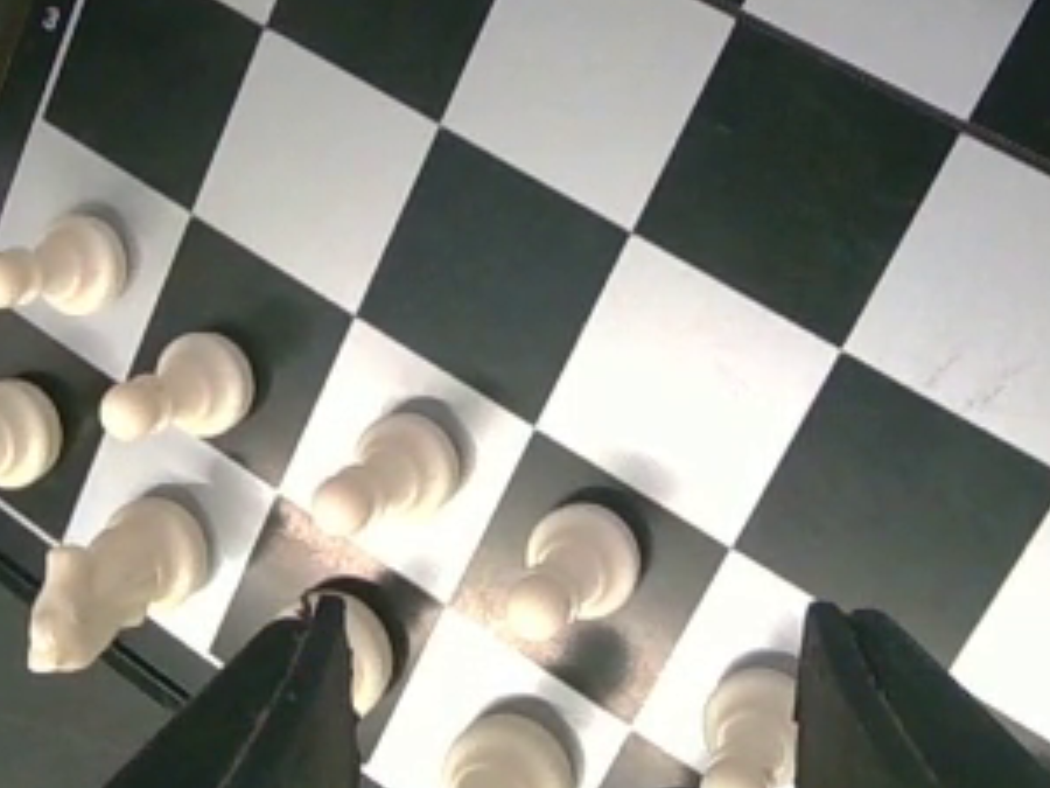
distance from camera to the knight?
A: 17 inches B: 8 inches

B

